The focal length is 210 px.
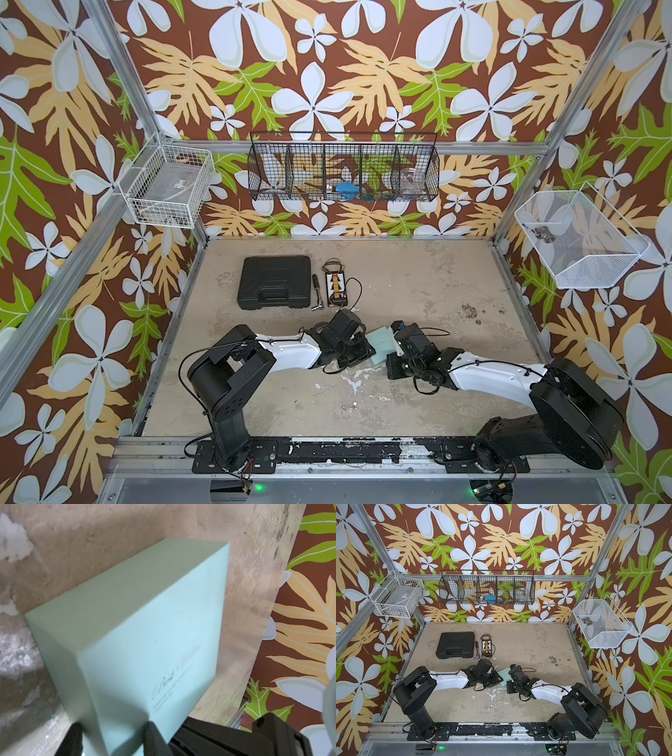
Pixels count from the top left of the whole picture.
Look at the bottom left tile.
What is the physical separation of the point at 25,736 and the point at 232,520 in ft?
0.701

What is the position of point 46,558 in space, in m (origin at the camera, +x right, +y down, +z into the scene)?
(-0.044, -0.025, 0.068)

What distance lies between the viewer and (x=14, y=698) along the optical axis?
74 mm

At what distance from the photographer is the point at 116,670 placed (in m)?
0.067

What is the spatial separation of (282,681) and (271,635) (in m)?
0.107

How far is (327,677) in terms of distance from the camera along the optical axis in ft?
1.837

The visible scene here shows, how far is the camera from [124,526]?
9.6cm

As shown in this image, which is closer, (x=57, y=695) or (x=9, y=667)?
(x=9, y=667)

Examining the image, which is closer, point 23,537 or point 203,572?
point 23,537

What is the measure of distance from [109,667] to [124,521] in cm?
6.7

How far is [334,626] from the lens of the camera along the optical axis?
546mm

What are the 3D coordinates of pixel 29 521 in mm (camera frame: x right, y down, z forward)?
(-46, -34, 59)

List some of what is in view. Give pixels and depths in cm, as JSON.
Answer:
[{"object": "box", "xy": [141, 627], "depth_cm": 7.1}]

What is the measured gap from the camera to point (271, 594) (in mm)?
466

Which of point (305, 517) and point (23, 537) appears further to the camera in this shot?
point (305, 517)

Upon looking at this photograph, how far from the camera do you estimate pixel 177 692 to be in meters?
0.115

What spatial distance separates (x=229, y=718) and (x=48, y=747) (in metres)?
0.466

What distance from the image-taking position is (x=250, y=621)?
0.381m
